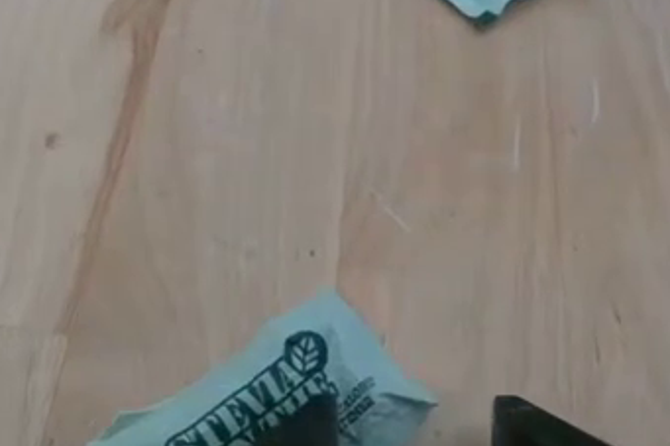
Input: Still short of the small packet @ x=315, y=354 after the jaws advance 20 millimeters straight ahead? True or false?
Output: False
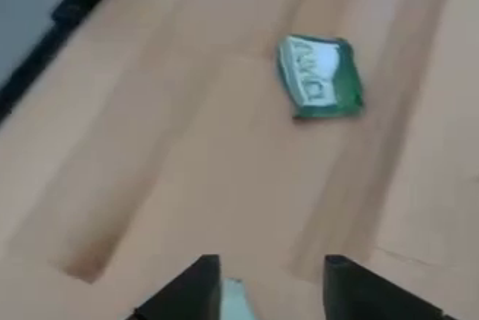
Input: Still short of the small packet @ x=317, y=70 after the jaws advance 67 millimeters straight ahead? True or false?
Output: True
